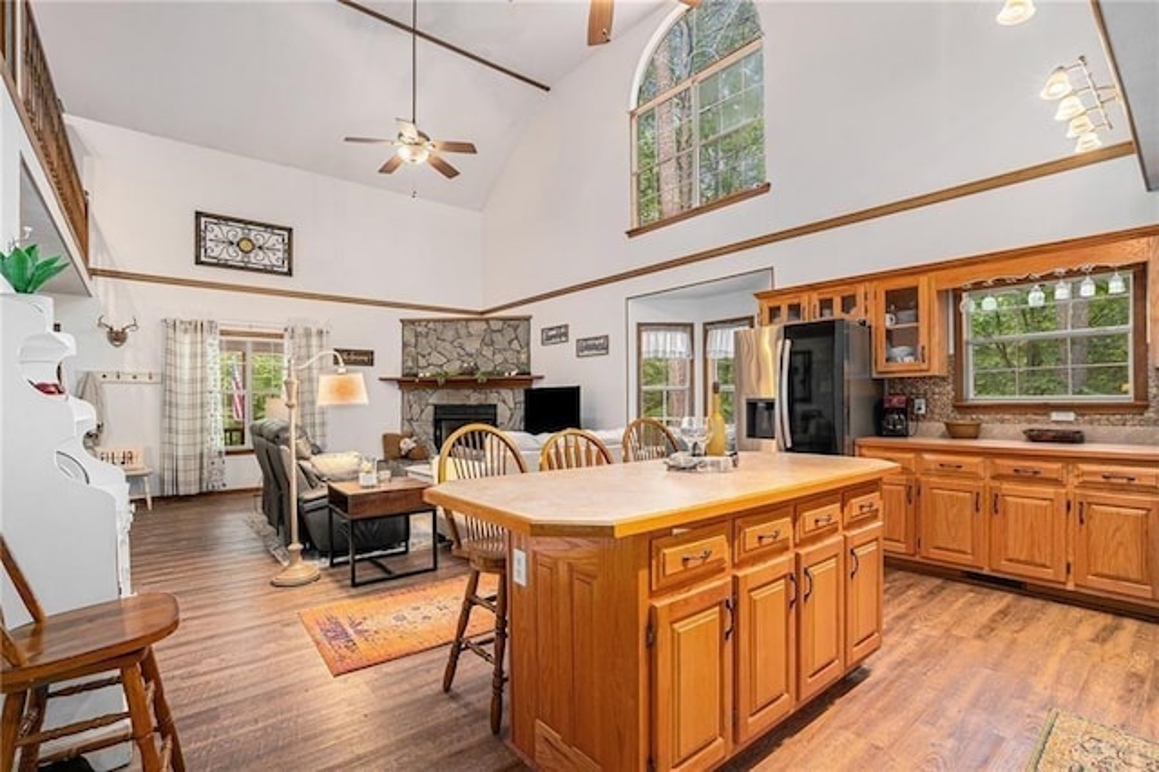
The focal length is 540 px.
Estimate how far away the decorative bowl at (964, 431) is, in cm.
393.6
